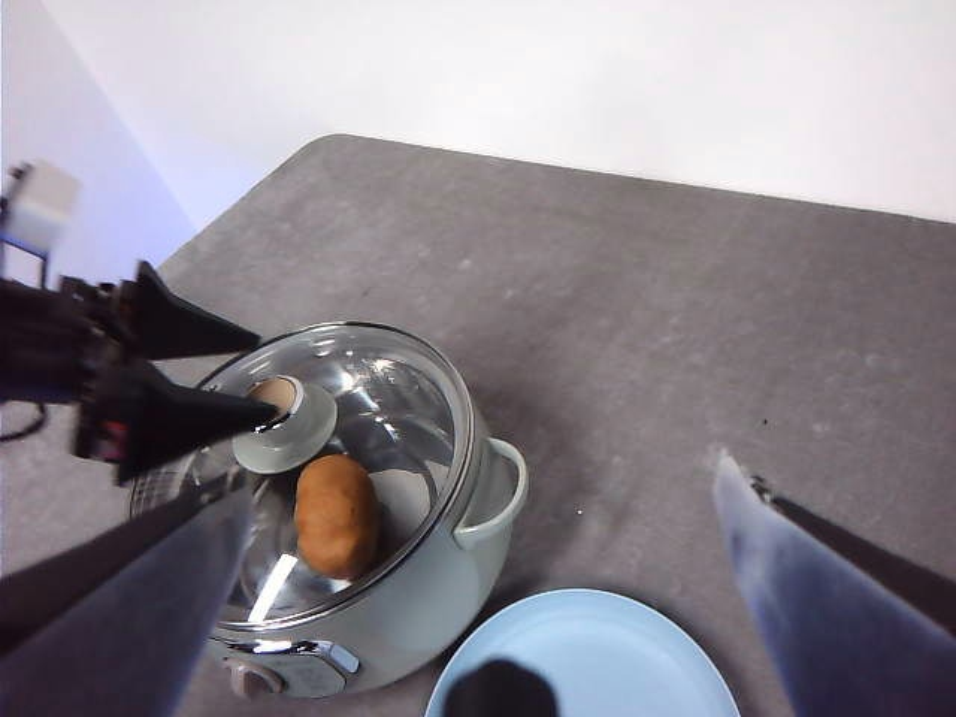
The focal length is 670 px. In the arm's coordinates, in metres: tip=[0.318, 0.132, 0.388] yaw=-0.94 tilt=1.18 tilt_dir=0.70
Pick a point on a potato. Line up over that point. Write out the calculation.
Potato: at (336, 516)
Going straight down, the gripper lands: below the image
Error right in the image ≈ -0.154 m
Error up in the image ≈ 0.181 m
Image right, in the arm's axes = (cos(yaw), sin(yaw)) = (cos(-0.94), sin(-0.94)) = (0.590, -0.808)
Image up, in the arm's axes = (-sin(yaw), cos(yaw)) = (0.808, 0.590)
Move = error right × image right + error up × image up = -0.154 × (0.590, -0.808) + 0.181 × (0.808, 0.590) = (0.055, 0.231) m
New position = tip + move = (0.318, 0.132) + (0.055, 0.231) = (0.373, 0.363) m
Distance to move = √(0.055² + 0.231²) = 0.237 m
Lined up before moving (within 0.02 m)? 0.237 ≥ 0.02, so no
